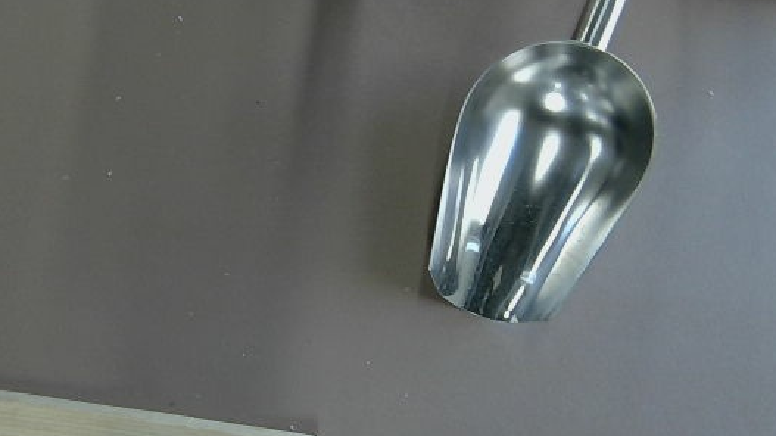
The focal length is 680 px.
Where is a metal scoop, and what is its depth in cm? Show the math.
Position in the image: (541, 196)
Opposite edges: (497, 62), (654, 125)
Size in pixels = sqrt((654 - 497)^2 + (125 - 62)^2) = 169 px
Real size: about 8.2 cm
Distance from the camera = focal length * real size / size in pixels = 680 * 8.2 / 169 = 33.0 cm
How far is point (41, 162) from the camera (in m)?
0.377
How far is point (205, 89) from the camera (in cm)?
38.0
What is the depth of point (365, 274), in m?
0.371
